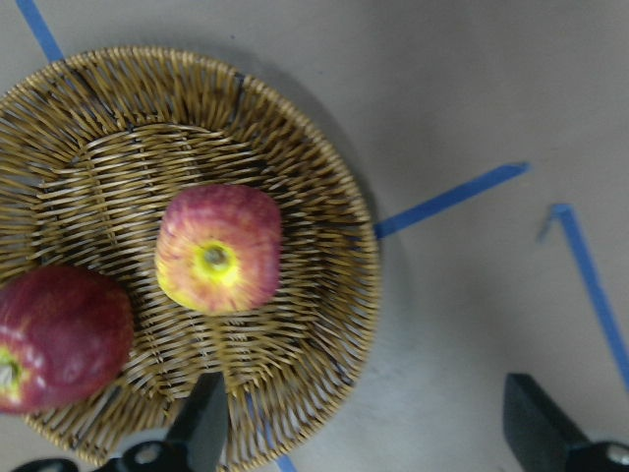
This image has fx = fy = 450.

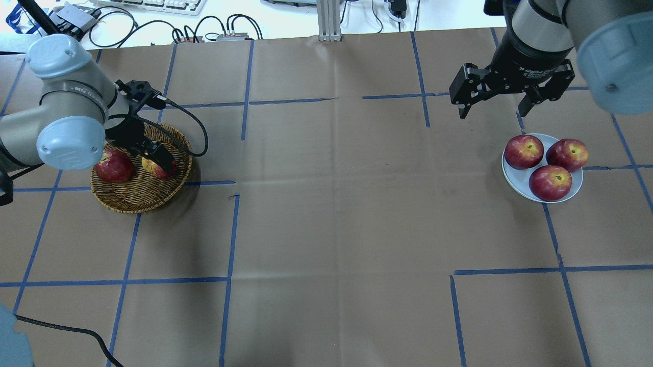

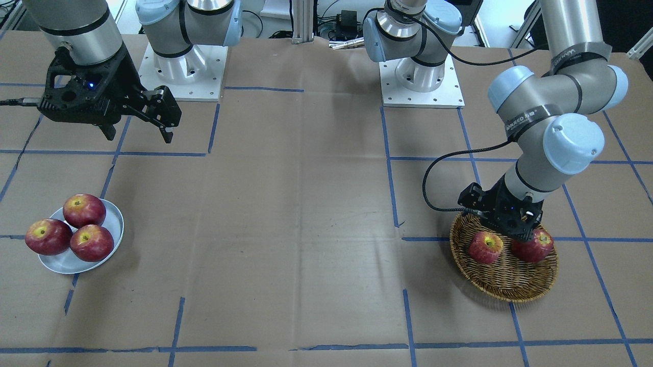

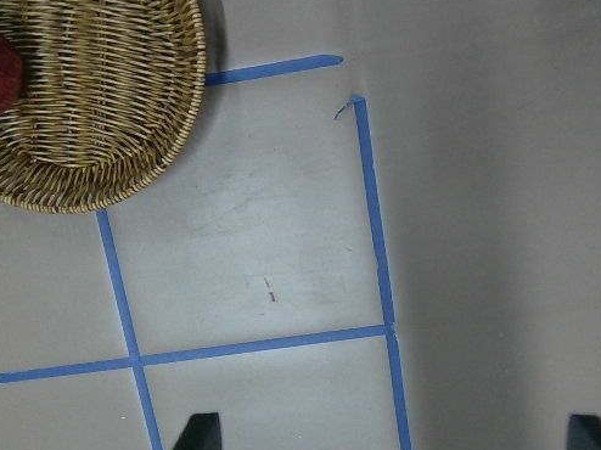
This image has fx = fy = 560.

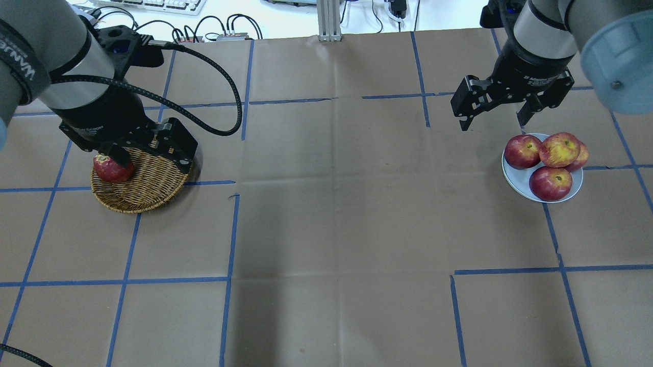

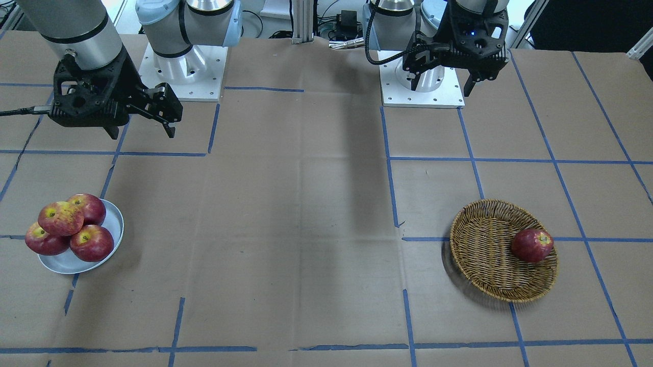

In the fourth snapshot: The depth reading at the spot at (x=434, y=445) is 51.3 cm.
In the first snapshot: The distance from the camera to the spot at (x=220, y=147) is 24.4 cm.
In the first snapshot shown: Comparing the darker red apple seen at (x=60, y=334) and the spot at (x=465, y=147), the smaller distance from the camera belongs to the darker red apple seen at (x=60, y=334).
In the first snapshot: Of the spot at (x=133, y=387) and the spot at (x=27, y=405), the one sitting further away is the spot at (x=133, y=387).
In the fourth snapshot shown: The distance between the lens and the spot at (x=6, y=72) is 45.3 cm.
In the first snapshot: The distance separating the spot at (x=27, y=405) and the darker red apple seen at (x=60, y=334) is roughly 3.5 cm.
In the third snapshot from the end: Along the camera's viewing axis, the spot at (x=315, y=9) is 45.8 cm out.
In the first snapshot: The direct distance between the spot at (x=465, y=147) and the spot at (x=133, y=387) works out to 23.7 cm.
